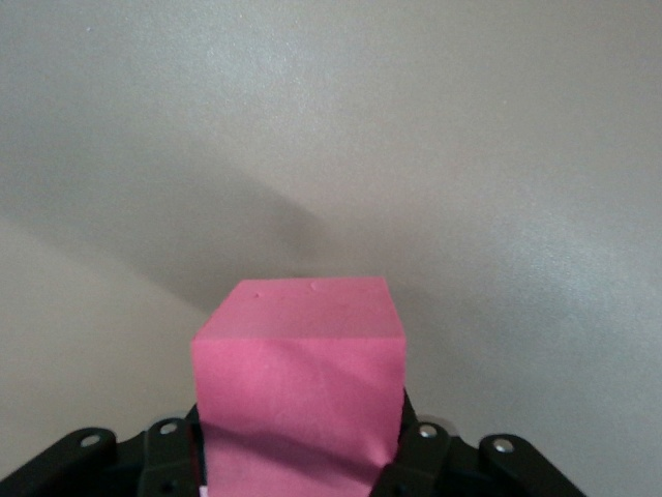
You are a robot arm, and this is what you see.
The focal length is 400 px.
1. Find the difference in distance from the camera, the red block at <299, 388> versus point <396, 471>.
about 2.4 cm
2. Is it more than 12 cm from the camera to point <538, 375>? (Y/N)
Y
3. What's the z-distance of point <93, 68> from the camera?
about 21.2 cm
4. How far off is point <44, 408> from whoever took this picture?
about 26.2 cm
5. In this picture, how far from the camera is point <529, 225>?
about 21.6 cm
6. How far away does point <49, 329> sit from the point where this was shot?
about 24.9 cm
